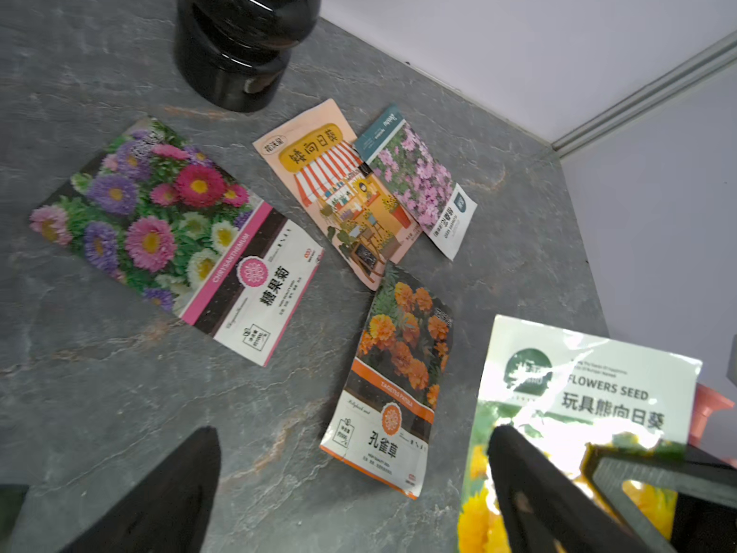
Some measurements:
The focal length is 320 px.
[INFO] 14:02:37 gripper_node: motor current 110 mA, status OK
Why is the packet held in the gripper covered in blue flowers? The flowers on the held packet are yellow, not blue.
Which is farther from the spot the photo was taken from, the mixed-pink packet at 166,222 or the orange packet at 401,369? It would be the orange packet.
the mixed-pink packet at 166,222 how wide That'd be about 114 millimeters.
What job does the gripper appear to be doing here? Picking up or sorting seed packets
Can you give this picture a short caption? Flower seed packets on a grey marbled surface
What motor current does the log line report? 110 mA
